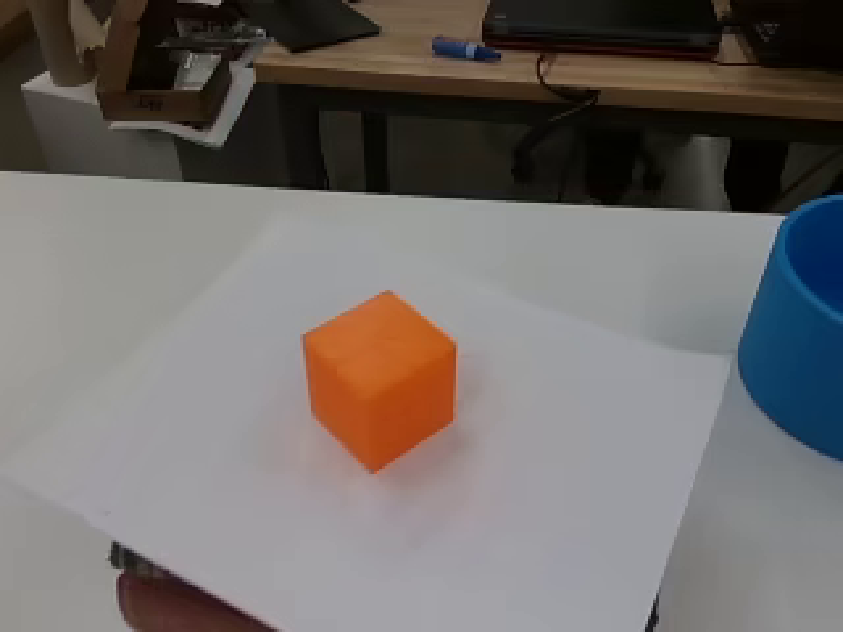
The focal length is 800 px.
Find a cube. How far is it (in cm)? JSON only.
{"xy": [383, 380], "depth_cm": 33.9}
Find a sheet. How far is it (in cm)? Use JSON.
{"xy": [554, 501], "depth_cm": 35.3}
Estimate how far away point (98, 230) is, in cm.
72.5
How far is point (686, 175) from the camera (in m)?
2.401
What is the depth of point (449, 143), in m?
2.550
